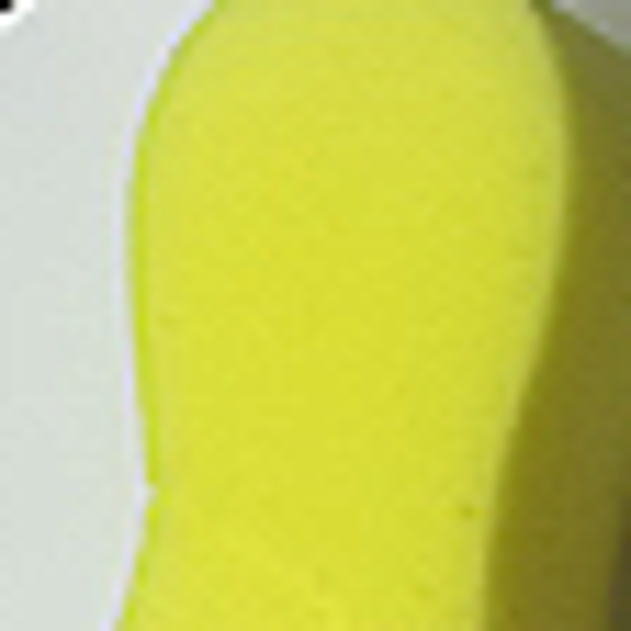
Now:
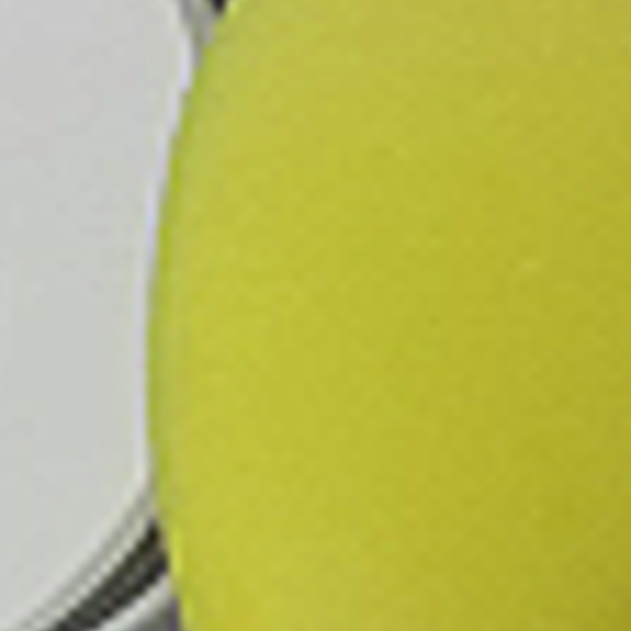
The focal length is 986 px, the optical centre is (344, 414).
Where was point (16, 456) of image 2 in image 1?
out of view
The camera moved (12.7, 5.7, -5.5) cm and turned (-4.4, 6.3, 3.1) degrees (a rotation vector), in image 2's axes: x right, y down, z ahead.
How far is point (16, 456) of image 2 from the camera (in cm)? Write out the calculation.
Match in image 1: out of view, so can't triangulate
Estimated depth ~ 29.8 cm
